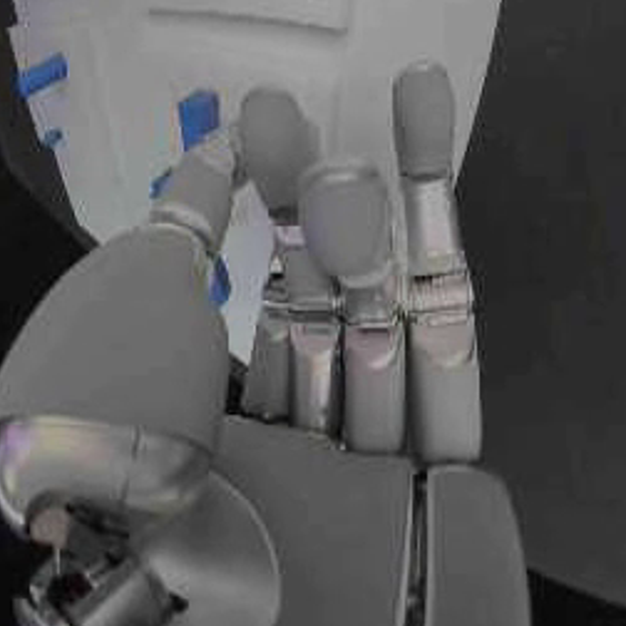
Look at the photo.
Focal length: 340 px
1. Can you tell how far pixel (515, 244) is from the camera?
around 133 mm
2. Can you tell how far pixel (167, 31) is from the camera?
around 133 mm
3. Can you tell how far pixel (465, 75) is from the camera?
around 97 mm
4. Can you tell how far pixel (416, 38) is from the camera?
around 96 mm
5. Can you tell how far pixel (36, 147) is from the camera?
around 333 mm
